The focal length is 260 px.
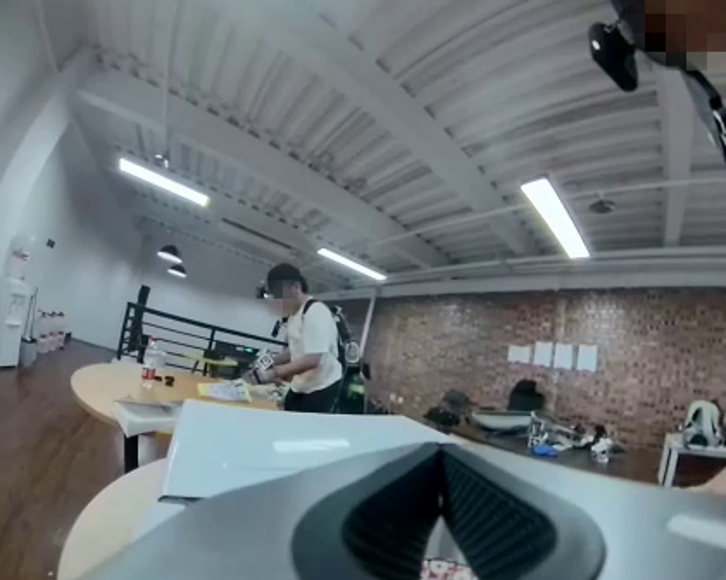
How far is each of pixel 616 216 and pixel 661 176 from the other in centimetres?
67.4

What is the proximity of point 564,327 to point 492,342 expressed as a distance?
97.9cm

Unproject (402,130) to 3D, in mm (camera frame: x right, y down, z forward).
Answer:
(221, -1091, 1648)

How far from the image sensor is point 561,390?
2135 millimetres

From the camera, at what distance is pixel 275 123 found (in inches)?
90.80

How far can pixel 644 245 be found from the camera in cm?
185.1

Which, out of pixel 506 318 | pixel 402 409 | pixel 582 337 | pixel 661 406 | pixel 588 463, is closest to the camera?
pixel 588 463

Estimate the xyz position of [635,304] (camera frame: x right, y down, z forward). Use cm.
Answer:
(278.2, 7.5, 176.4)

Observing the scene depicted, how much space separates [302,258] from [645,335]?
537.0 centimetres

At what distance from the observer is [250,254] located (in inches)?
209.44

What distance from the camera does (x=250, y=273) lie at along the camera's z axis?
5663mm

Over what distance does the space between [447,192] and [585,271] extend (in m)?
1.879

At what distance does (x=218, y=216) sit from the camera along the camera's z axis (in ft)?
14.350

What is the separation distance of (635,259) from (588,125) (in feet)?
4.702

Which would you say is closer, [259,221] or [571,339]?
[571,339]

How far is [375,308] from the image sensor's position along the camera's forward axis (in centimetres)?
546.7

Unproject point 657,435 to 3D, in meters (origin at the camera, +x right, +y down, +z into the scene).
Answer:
(2.648, 1.334, 1.176)

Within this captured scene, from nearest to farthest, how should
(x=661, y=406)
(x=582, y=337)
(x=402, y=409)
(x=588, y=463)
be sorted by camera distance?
(x=588, y=463) → (x=661, y=406) → (x=582, y=337) → (x=402, y=409)

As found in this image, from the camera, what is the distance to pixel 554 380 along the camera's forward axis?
7.353ft

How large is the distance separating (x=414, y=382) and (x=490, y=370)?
4.490 feet

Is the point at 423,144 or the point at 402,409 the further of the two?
the point at 402,409

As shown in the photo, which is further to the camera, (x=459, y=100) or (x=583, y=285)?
(x=583, y=285)

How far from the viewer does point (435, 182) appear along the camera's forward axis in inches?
98.33
